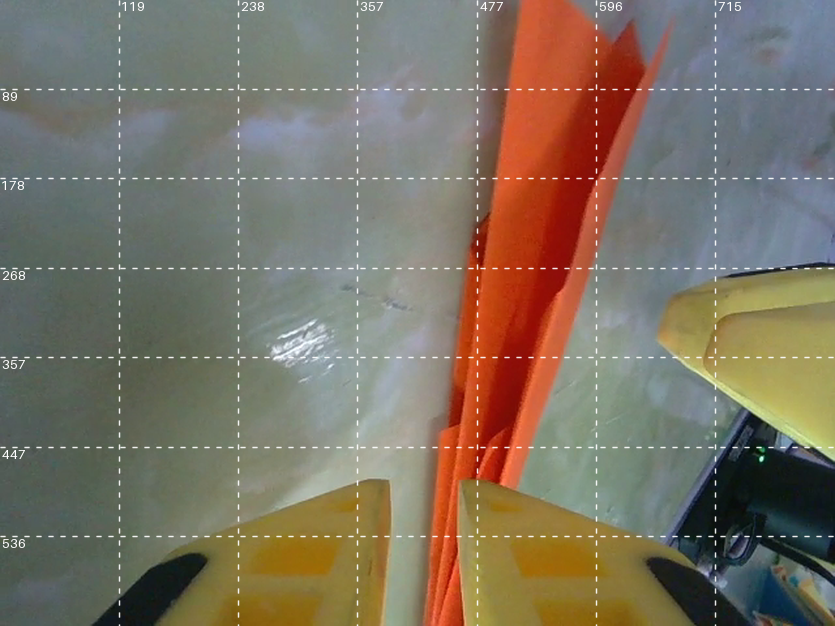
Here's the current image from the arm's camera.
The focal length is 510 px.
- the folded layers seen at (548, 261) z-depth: 14.4 centimeters
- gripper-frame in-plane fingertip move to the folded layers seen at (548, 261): right 3.4 centimeters / up 1.5 centimeters
